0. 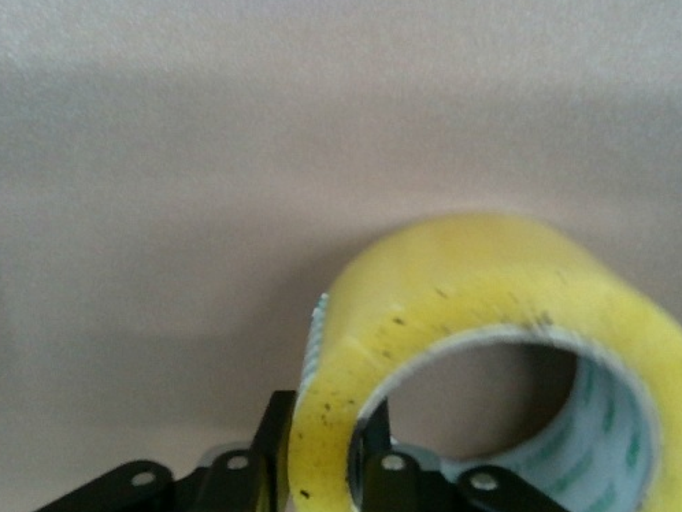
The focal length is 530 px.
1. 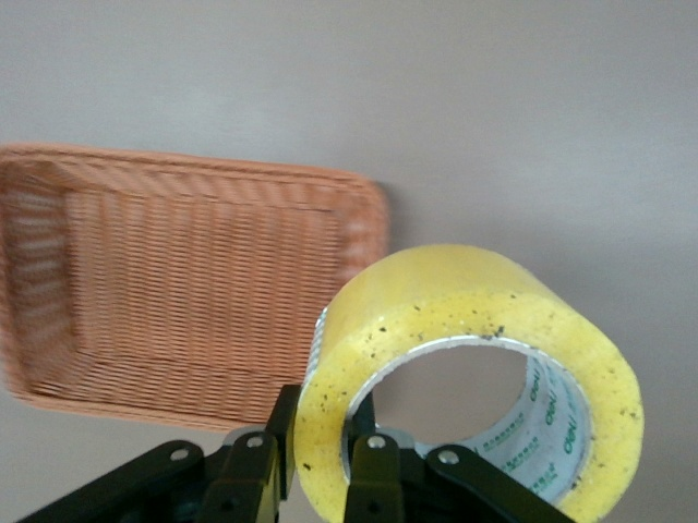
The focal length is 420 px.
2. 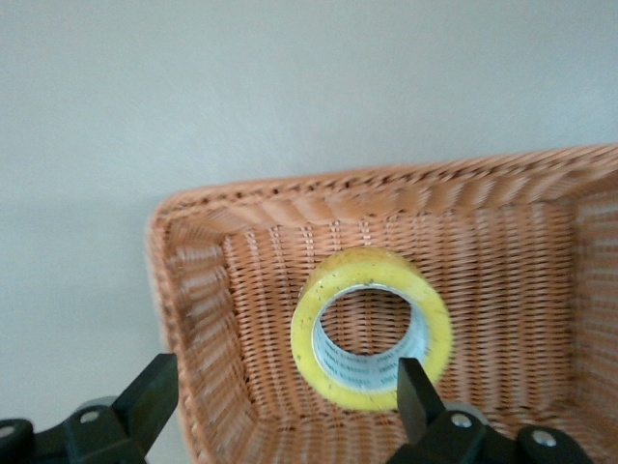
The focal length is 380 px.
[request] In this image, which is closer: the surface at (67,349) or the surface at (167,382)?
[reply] The surface at (167,382)
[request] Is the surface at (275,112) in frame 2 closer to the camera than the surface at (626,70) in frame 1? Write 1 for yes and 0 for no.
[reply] 1
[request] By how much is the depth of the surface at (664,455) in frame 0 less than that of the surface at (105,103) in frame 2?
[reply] 0.178 m
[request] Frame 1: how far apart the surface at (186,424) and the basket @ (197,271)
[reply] 0.145 m
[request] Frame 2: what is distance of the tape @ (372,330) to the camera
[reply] 0.321 m
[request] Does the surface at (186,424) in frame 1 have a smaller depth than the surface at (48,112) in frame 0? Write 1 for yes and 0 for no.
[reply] 0
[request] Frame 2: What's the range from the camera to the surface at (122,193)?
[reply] 0.319 m
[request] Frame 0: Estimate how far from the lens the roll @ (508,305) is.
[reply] 0.115 m
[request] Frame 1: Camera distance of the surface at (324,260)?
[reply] 0.412 m
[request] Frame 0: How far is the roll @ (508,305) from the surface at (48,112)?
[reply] 0.137 m
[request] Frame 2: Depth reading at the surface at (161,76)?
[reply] 0.299 m
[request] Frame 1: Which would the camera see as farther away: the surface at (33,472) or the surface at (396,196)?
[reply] The surface at (33,472)
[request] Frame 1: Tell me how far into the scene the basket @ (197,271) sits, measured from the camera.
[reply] 0.425 m
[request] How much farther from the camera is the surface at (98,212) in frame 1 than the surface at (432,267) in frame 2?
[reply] 0.112 m
